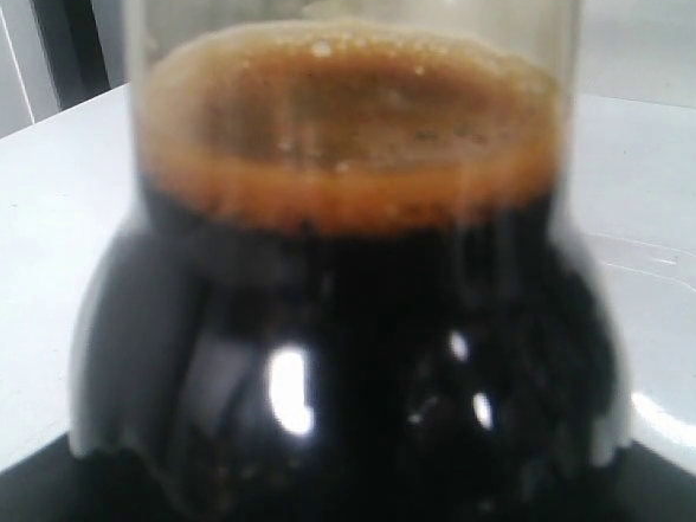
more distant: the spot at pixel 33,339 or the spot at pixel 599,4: The spot at pixel 599,4.
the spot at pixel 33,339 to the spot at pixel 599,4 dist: 29.3 inches.
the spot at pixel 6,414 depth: 10.4 inches.
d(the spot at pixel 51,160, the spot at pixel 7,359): 8.4 inches.
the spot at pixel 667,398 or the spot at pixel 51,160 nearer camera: The spot at pixel 667,398.
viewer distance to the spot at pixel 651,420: 10.1 inches.
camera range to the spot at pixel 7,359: 11.4 inches.
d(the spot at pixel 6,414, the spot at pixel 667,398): 11.5 inches.
